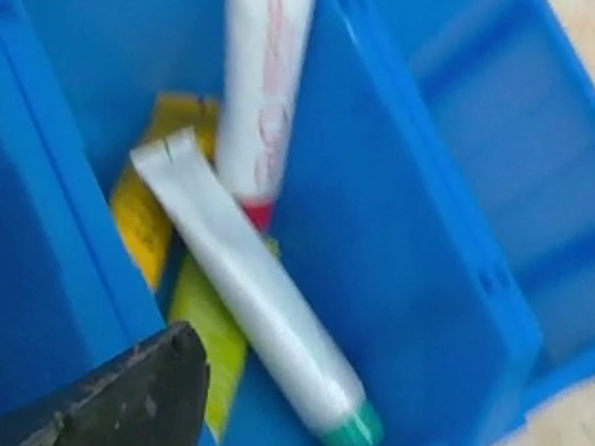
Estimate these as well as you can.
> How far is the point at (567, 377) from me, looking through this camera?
15.9 in.
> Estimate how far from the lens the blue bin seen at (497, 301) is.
12.6 in.
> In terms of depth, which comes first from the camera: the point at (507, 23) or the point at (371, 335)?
The point at (371, 335).
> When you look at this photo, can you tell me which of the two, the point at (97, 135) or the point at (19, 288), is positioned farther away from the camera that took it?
The point at (97, 135).
